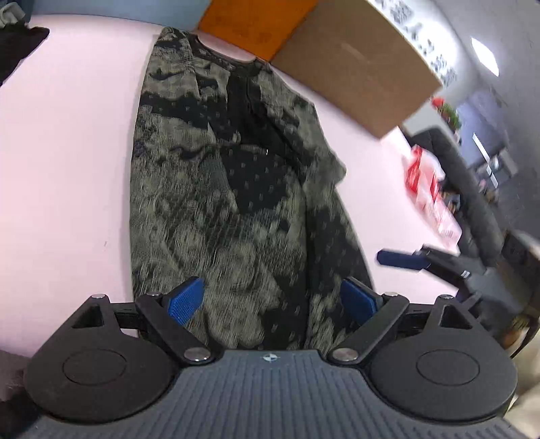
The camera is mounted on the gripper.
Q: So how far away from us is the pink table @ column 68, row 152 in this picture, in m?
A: It's about 0.163 m away.
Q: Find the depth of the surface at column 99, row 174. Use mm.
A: The camera is 176 mm from the surface at column 99, row 174.
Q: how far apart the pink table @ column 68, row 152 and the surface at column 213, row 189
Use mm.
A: 150 mm
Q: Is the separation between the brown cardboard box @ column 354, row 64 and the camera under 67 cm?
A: Yes.
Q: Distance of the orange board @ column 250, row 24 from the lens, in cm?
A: Depth: 41.6 cm.
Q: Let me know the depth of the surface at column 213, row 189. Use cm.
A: Roughly 23.6 cm from the viewpoint.
